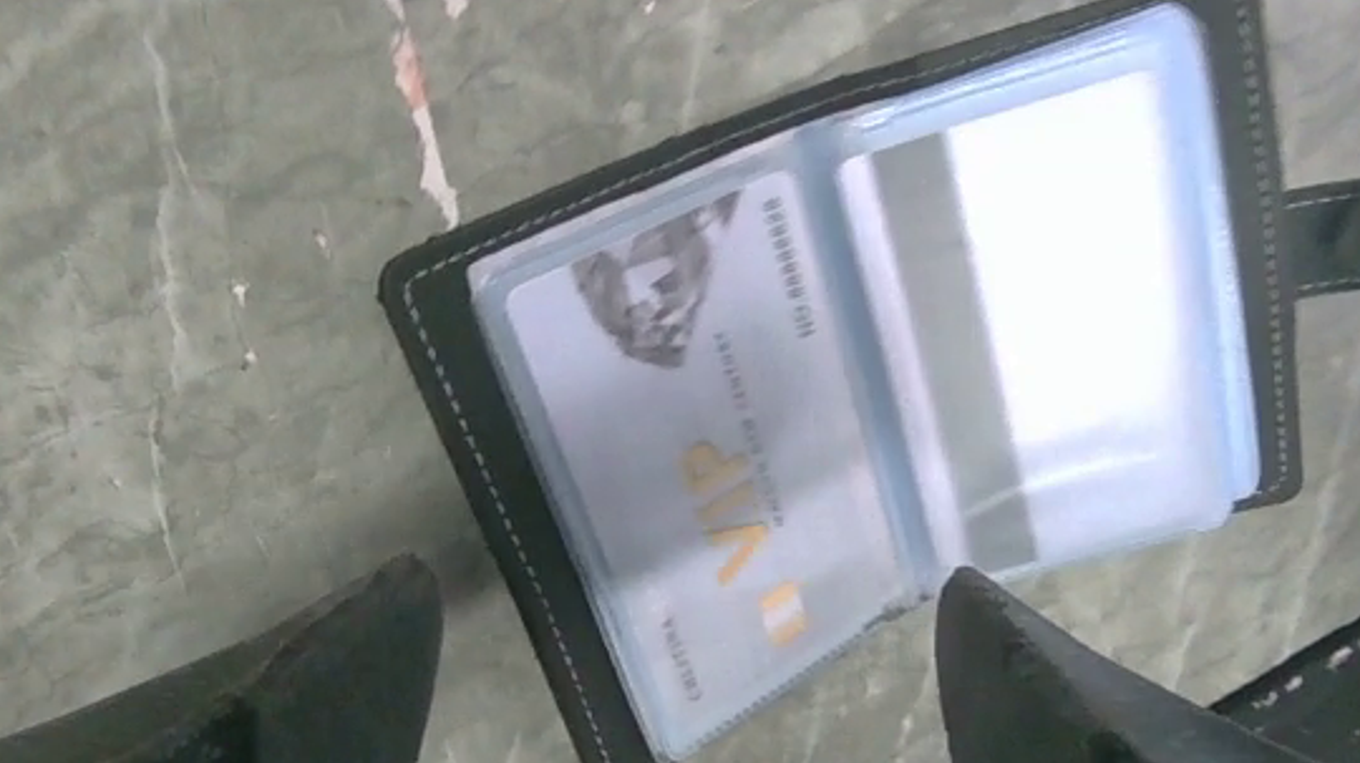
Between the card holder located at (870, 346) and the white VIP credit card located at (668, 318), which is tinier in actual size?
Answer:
white VIP credit card
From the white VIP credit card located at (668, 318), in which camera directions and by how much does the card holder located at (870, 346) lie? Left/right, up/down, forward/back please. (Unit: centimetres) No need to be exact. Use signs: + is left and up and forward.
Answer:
(-3, 0, 2)
